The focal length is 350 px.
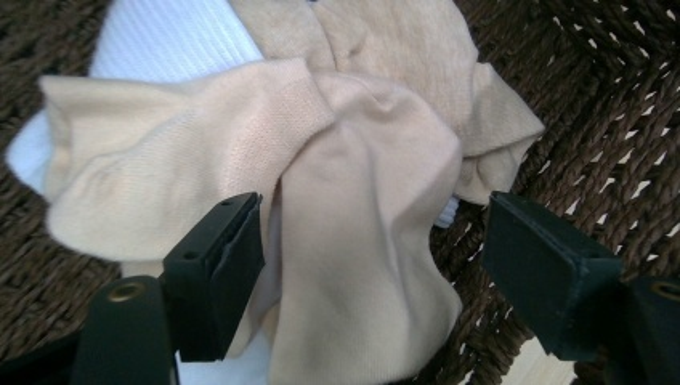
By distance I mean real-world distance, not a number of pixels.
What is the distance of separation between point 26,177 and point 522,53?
0.769ft

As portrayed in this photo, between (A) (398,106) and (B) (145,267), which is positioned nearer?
(B) (145,267)

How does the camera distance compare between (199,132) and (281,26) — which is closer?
(199,132)

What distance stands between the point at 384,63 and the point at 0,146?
0.530ft

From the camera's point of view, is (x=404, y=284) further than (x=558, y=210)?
No

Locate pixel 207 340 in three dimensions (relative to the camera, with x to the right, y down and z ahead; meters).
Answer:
(-0.027, 0.030, 0.070)

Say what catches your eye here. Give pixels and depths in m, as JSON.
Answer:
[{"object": "topmost beige sock", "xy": [361, 233], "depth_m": 0.123}, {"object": "white ribbed sock", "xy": [172, 40], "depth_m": 0.121}]

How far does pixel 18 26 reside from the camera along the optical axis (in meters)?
0.143

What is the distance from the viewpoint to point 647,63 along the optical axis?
0.548ft

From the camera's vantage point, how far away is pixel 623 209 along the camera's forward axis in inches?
4.59

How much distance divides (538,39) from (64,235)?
0.229 metres

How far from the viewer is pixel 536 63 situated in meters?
0.188

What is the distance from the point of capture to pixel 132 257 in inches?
4.02

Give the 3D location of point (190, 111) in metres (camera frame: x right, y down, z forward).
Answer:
(-0.049, -0.026, 0.112)

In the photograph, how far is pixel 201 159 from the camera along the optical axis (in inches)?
4.35

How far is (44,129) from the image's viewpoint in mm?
130

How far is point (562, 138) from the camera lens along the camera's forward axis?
0.183m

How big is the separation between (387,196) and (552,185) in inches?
3.06
